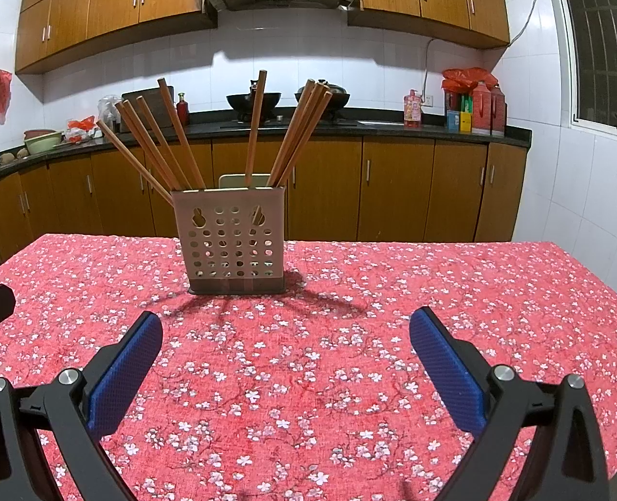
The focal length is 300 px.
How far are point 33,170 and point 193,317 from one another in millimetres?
1773

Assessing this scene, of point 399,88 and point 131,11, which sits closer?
point 131,11

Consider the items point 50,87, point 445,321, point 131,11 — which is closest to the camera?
point 445,321

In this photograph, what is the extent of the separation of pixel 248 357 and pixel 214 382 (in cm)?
4.5

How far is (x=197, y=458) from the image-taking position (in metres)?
0.18

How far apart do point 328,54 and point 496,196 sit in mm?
1437

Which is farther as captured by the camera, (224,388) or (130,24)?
(130,24)

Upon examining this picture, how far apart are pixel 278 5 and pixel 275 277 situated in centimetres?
193.2

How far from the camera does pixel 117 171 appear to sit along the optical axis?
1355 mm

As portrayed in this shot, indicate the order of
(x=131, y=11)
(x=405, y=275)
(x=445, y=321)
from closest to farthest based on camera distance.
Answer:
(x=445, y=321) → (x=405, y=275) → (x=131, y=11)

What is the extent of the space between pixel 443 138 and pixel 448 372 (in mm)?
1651

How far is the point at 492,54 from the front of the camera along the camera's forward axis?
156.6 centimetres

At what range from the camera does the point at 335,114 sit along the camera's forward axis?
1586 millimetres

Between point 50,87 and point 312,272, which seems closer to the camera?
point 312,272

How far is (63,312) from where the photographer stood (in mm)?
298

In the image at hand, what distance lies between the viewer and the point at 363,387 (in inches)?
9.96

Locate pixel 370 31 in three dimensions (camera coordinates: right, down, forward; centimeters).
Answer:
(45.7, -148.2, 161.1)

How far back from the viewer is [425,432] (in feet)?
0.67

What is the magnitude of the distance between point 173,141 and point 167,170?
1.26 meters

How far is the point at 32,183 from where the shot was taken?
1157 millimetres

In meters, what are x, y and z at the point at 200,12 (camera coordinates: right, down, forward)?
(-0.595, -1.340, 1.205)

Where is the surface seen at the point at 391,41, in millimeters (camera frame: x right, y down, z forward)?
(616, -1435, 1646)

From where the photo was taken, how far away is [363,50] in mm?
1671
